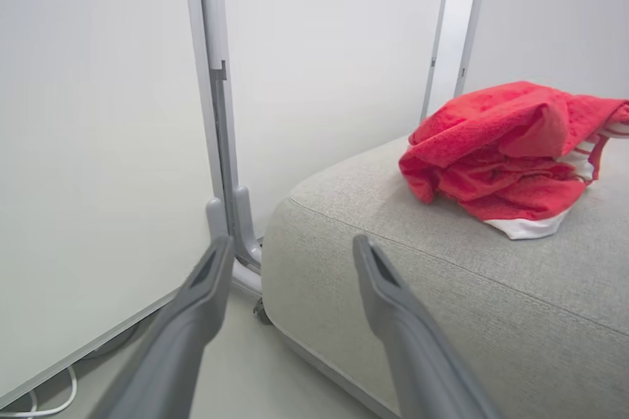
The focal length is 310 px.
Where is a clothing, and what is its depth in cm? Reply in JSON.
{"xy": [502, 148], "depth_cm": 28.9}
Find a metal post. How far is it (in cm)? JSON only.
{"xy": [221, 126], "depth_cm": 63.6}
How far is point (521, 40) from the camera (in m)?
1.100
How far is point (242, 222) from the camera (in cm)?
75.9
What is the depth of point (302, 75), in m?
0.776
